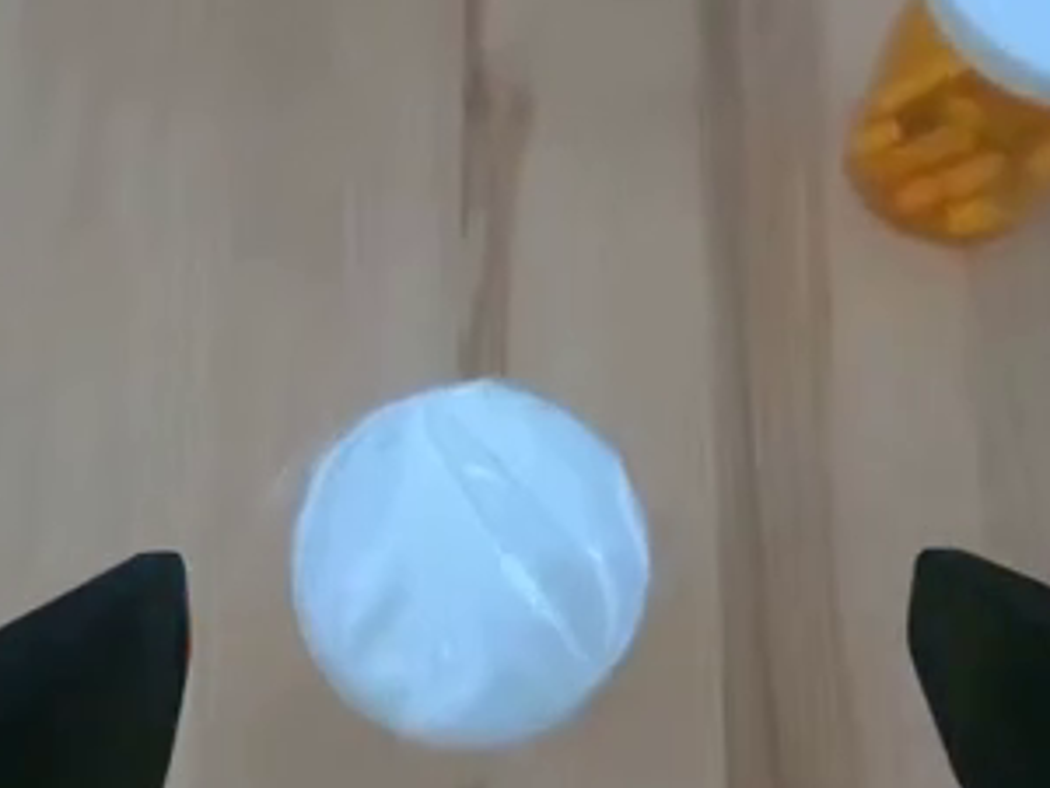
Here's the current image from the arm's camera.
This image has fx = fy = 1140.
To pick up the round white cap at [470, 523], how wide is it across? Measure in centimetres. About 4.5 centimetres, judging by the image.
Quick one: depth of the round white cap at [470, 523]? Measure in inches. The round white cap at [470, 523] sits about 5.6 inches away.
